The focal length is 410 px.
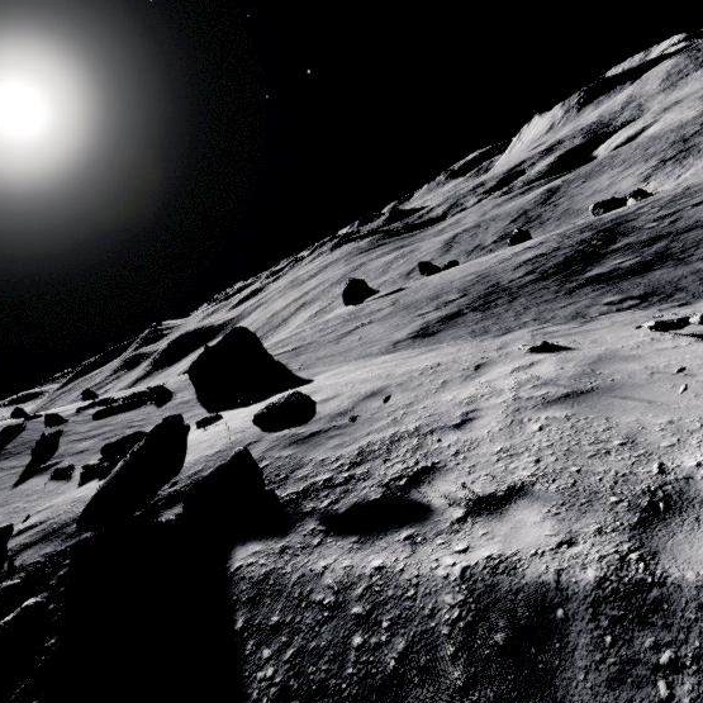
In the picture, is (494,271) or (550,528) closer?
(550,528)

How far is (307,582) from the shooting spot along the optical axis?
3307 mm

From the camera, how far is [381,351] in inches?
565

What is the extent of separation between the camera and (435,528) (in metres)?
3.34

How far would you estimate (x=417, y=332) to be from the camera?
1520cm

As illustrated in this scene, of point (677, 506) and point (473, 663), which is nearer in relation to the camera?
point (473, 663)

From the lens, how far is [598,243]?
17939 millimetres

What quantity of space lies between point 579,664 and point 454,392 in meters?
5.04

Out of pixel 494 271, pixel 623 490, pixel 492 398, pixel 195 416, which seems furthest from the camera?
pixel 494 271

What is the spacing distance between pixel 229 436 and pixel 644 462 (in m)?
7.25

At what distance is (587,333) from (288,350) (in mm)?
14727

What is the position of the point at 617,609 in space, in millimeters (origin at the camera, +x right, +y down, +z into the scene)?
(1442, 1400, 2168)

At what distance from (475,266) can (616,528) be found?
76.2ft

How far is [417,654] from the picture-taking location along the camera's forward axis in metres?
2.48

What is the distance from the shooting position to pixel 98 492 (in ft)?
19.7

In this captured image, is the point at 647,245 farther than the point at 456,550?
Yes

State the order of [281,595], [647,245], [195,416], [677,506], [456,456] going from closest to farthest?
[677,506] < [281,595] < [456,456] < [195,416] < [647,245]

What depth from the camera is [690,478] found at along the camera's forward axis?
2952 millimetres

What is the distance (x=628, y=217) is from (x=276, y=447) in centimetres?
2222

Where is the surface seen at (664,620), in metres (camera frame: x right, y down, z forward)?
(1.59, 1.37, 2.03)

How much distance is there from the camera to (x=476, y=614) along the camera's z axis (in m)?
2.50

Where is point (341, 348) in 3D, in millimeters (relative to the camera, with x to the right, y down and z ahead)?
(-411, -104, 16838)

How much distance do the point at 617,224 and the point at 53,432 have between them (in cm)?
2630
